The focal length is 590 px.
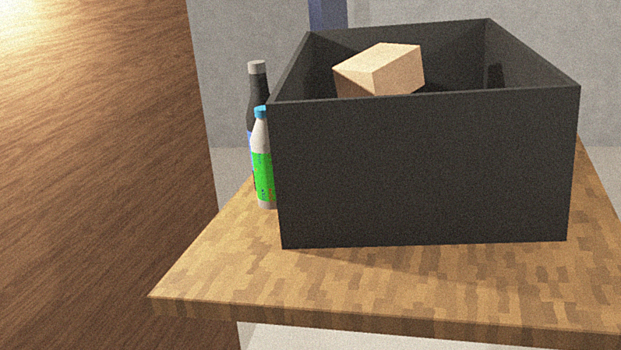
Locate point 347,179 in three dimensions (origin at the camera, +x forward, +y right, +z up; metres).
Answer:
(0.817, 0.051, -0.006)

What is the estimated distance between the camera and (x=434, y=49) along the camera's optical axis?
4.327 feet

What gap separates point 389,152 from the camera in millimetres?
797

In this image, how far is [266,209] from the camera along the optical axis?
100.2 centimetres

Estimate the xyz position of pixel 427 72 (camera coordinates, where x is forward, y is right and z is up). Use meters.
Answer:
(1.340, 0.263, 0.230)

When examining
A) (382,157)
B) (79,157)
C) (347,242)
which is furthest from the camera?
(79,157)

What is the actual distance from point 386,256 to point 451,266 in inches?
3.56

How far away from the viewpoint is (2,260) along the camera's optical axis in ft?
3.090

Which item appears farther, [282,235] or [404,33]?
[404,33]

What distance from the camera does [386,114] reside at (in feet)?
2.549

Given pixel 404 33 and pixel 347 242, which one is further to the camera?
pixel 404 33

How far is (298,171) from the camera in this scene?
2.686 ft

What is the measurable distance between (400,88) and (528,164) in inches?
13.99

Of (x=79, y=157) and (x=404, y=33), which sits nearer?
(x=79, y=157)

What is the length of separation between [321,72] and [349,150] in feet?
1.954

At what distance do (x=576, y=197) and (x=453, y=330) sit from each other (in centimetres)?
39.3

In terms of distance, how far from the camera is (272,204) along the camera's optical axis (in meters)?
0.996

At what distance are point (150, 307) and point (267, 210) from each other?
0.280 meters

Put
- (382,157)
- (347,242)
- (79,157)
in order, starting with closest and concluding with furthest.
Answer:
(382,157) → (347,242) → (79,157)

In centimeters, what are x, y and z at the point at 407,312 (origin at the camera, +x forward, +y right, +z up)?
(70.2, 11.6, -16.4)

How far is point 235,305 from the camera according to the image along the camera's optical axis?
751 millimetres

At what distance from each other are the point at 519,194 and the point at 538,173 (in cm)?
3.7

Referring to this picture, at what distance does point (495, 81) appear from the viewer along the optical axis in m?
1.203
